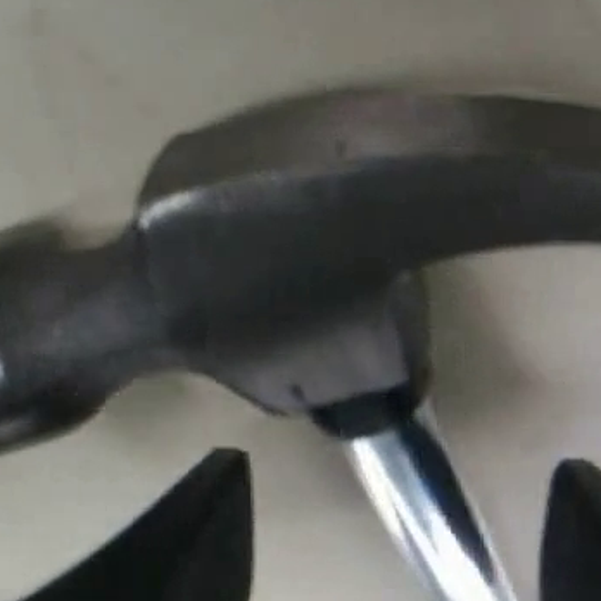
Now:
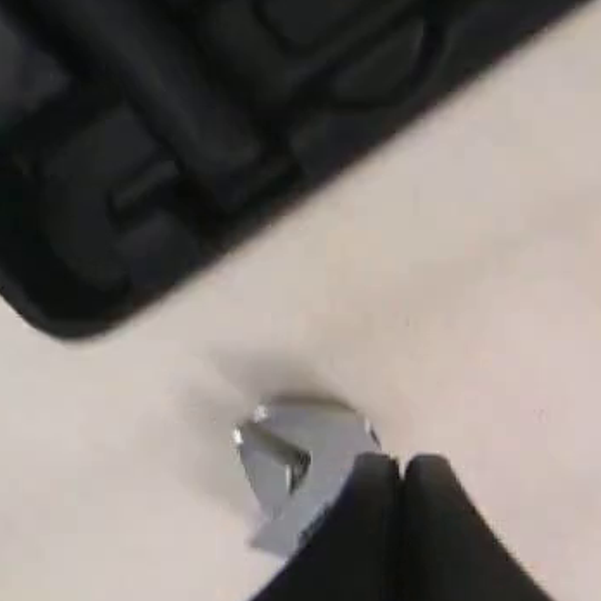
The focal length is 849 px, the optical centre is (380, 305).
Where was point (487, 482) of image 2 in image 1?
out of view
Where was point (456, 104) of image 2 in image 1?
out of view
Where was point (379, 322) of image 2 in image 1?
out of view
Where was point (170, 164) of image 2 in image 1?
out of view
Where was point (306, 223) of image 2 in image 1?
out of view
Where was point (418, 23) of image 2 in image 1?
out of view
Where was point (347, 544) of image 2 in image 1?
on the gripper
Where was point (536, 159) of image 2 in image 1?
out of view
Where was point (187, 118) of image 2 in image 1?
out of view
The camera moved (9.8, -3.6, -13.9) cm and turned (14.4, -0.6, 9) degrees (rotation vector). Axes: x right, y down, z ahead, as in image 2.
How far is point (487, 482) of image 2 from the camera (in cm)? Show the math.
Same point in image 1: out of view, so can't triangulate
Estimated depth ≈ 25.1 cm
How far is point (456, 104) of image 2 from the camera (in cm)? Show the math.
Same point in image 1: out of view, so can't triangulate
Estimated depth ≈ 21.2 cm
